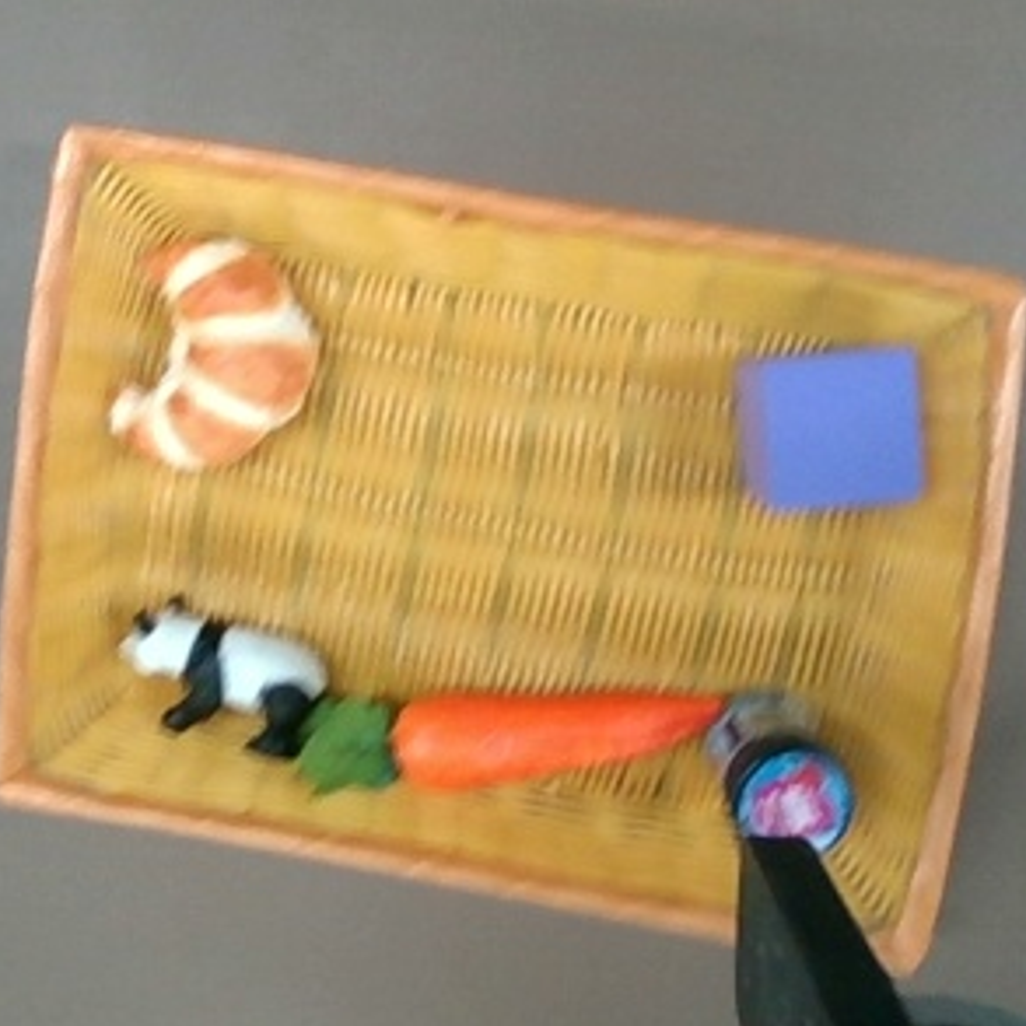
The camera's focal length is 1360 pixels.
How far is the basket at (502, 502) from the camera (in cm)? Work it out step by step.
Physical span ~ 40.0 cm
Edge pixels: (19, 467), (989, 629)
Span in pixels = sqrt((989 - 19)**2 + (629 - 467)**2) = 983 px
Depth = focal length * physical span / span in pixels = 1360 * 40.0 / 983 = 55.3 cm
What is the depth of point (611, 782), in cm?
60.7
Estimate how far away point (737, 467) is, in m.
0.600
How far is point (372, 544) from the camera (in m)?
0.613
